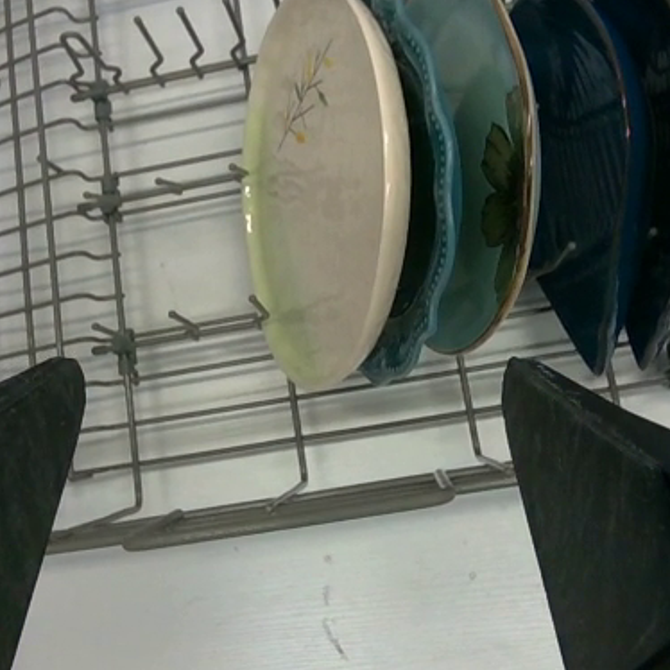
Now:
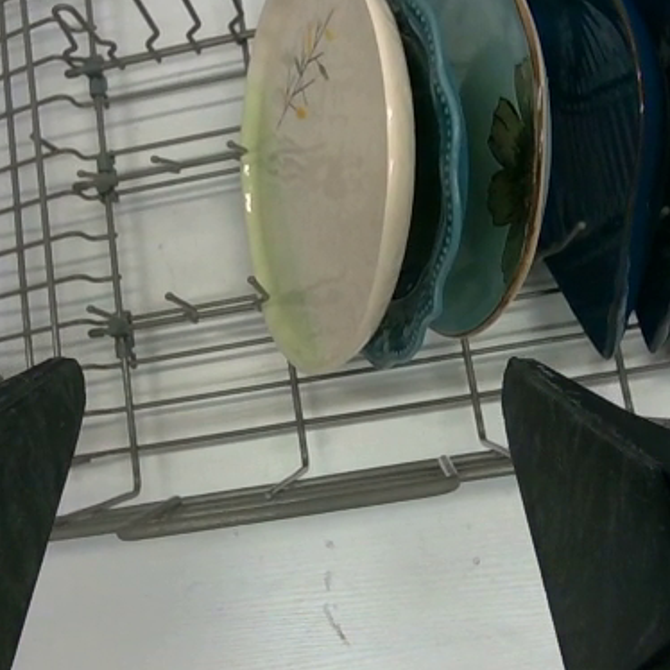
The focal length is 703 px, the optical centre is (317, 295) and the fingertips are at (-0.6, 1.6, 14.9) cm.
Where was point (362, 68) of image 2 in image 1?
[360, 95]
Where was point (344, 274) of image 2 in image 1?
[343, 293]
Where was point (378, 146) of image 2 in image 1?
[375, 169]
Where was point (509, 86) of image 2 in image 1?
[500, 113]
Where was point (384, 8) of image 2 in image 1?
[380, 38]
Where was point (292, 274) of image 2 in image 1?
[292, 293]
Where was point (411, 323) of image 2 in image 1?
[407, 340]
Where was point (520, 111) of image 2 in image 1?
[511, 137]
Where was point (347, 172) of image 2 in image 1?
[345, 194]
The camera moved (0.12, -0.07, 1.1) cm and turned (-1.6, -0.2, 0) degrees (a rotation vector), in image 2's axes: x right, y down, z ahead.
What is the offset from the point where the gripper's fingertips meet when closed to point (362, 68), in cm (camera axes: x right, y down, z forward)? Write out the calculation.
Match in image 1: (360, 95)
Lens distortion: small
With the camera's turn undone = (360, 95) rotated by (1.6, 0.2, 0) degrees = (363, 74)
Shift in y = 74 − 68 = 6 px, too small to triangulate
Depth ≈ 28.8 cm
Right of the camera = (x − centre x) × depth ÷ focal length = (362 − 317) × 28.8 ÷ 703 = 1.8 cm
Down from the camera = (y − centre y) × depth ÷ focal length = (68 − 295) × 28.8 ÷ 703 = -9.3 cm
Offset = (right, down, depth) − fingertips = (1.8, -9.3, 28.8) − (-0.6, 1.6, 14.9) = (2.4, -10.9, 13.9) cm
Would closing now pinch that exact spot? no
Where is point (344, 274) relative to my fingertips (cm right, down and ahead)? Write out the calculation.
Match in image 1: (343, 293)
Lens distortion: small
With the camera's turn undone = (343, 293) rotated by (1.6, 0.2, 0) degrees = (345, 273)
Shift in x = 345 − 344 = 1 px, too small to triangulate
Depth ≈ 31.2 cm
Right of the camera = (x − centre x) × depth ÷ focal length = (344 − 317) × 31.2 ÷ 703 = 1.2 cm
Down from the camera = (y − centre y) × depth ÷ focal length = (274 − 295) × 31.2 ÷ 703 = -0.9 cm
Offset = (right, down, depth) − fingertips = (1.2, -0.9, 31.2) − (-0.6, 1.6, 14.9) = (1.8, -2.5, 16.3) cm
Would closing now pinch that exact spot? no
